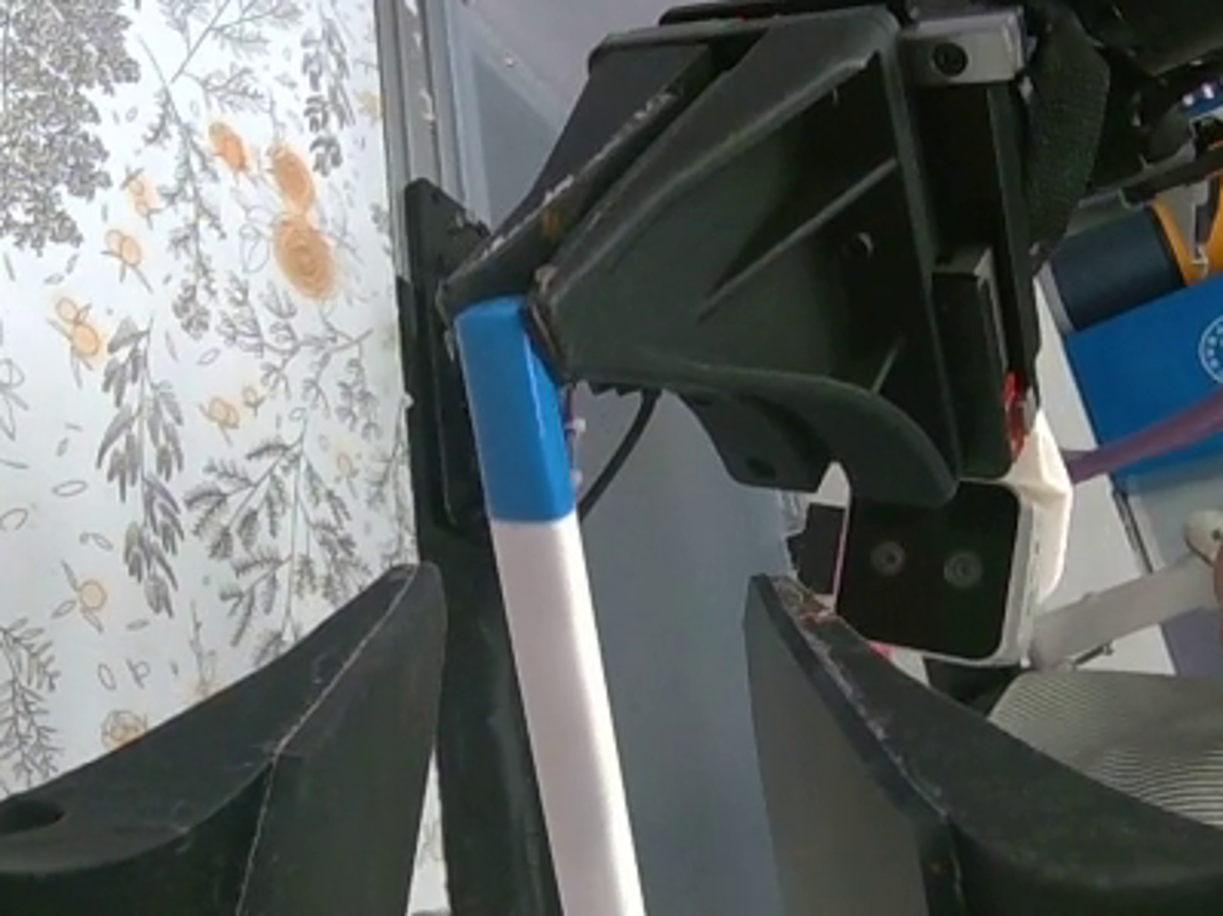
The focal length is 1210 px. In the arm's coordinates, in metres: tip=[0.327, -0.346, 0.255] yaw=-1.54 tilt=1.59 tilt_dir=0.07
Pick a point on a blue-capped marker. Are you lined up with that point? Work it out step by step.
Blue-capped marker: pixel (513, 393)
Going straight down, the gripper lands: left of the image
Gap right in the image ≈ -0.012 m (measured parallel to the ground, though from here the point appears right of the landing spot)
Gap up in the image ≈ 0.026 m
Image right, in the arm's axes = (cos(yaw), sin(yaw)) = (cos(-1.54), sin(-1.54)) = (0.031, -1.000)
Image up, in the arm's axes = (-sin(yaw), cos(yaw)) = (1.000, 0.031)
Move = gap right × image right + gap up × image up = -0.012 × (0.031, -1.000) + 0.026 × (1.000, 0.031) = (0.026, 0.013) m
New position = tip + move = (0.327, -0.346) + (0.026, 0.013) = (0.353, -0.333) m
Distance to move = √(0.026² + 0.013²) = 0.029 m
Lined up (within 0.02 m)? 0.029 ≥ 0.02, so no
